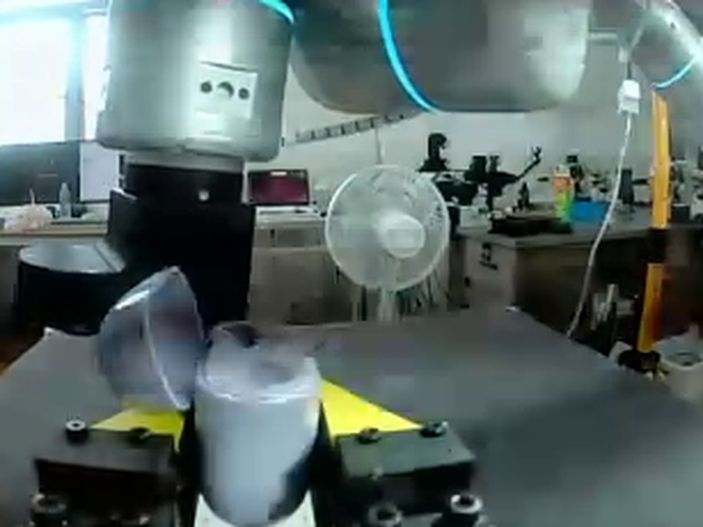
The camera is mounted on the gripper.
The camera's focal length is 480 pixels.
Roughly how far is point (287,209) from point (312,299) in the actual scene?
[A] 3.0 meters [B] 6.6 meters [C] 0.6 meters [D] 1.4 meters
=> C
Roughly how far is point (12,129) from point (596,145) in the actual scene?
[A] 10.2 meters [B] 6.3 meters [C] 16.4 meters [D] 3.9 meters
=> D
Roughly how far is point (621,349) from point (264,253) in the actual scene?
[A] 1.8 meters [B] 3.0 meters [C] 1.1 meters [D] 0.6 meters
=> A
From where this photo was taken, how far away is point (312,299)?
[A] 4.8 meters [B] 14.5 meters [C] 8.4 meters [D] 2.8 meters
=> D
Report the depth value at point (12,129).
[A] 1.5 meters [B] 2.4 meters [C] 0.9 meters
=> B
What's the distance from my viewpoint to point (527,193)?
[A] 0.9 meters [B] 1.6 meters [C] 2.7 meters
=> C
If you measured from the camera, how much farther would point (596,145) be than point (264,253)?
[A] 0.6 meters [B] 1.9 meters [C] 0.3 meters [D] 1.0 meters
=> A
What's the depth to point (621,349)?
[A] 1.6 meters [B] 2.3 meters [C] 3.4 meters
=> A
